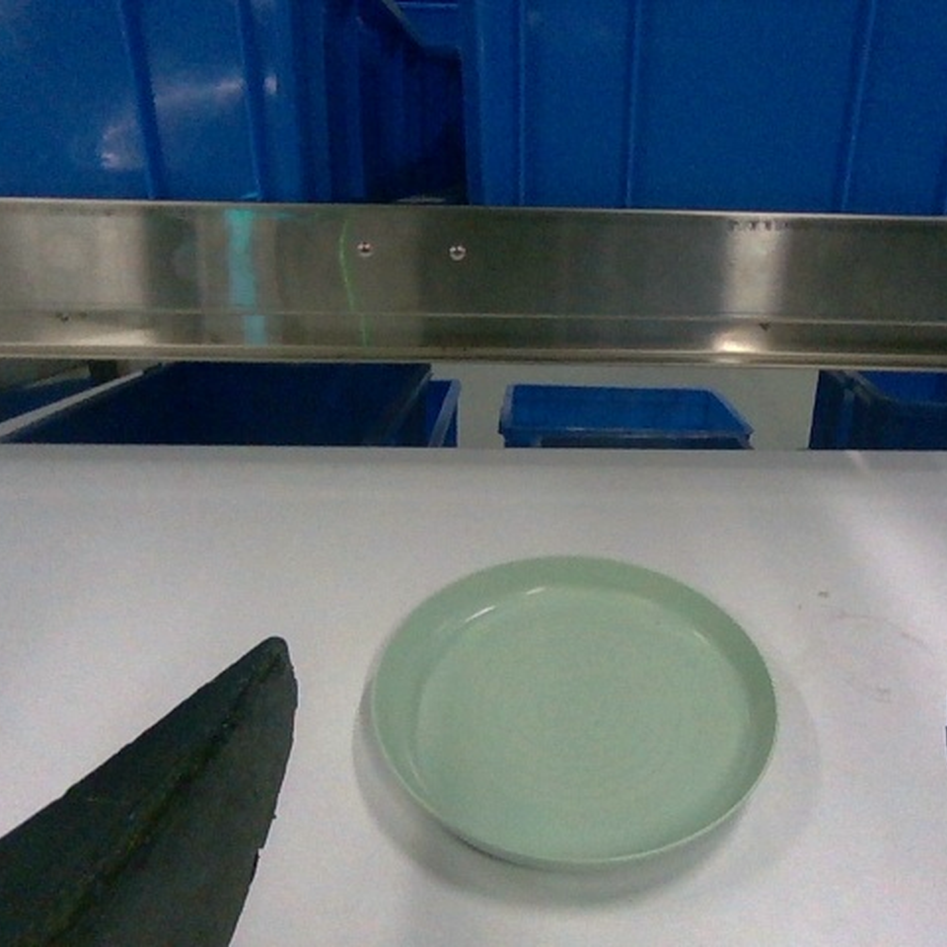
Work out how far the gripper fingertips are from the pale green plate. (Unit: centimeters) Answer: Approximately 28.7 cm
